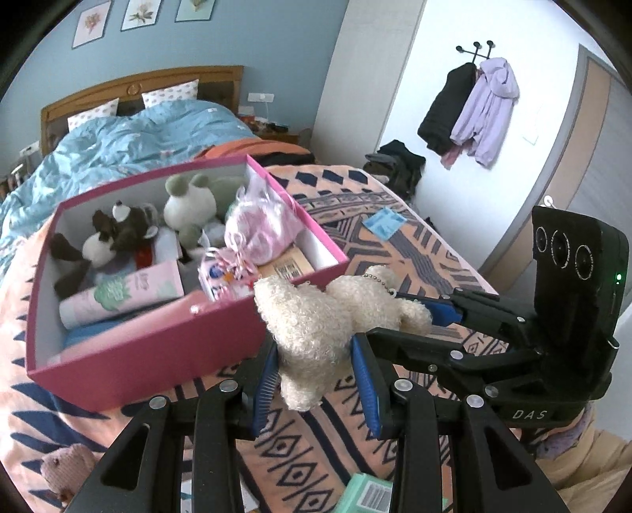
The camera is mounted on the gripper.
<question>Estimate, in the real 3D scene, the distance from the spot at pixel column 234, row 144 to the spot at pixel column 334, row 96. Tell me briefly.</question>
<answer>Straight line: 168 cm.</answer>
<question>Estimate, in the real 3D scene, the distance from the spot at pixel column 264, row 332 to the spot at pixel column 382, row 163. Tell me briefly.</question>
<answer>Straight line: 155 cm.</answer>
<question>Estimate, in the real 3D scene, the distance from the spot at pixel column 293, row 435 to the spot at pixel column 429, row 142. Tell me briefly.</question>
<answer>Straight line: 167 cm.</answer>
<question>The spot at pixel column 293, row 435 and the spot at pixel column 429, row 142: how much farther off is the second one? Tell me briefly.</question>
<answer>Roughly 108 cm.</answer>
